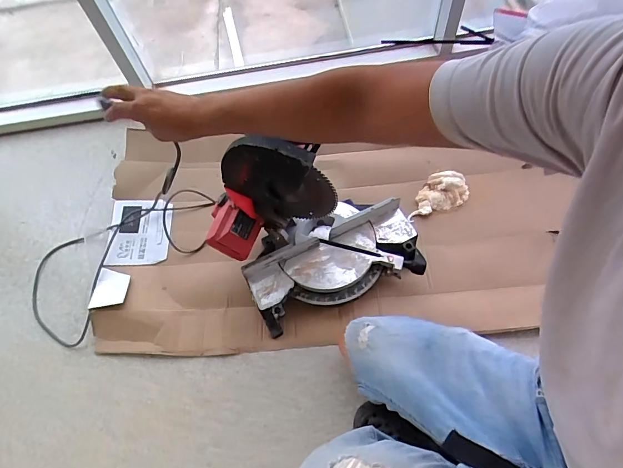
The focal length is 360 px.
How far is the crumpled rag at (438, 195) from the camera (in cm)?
102.7
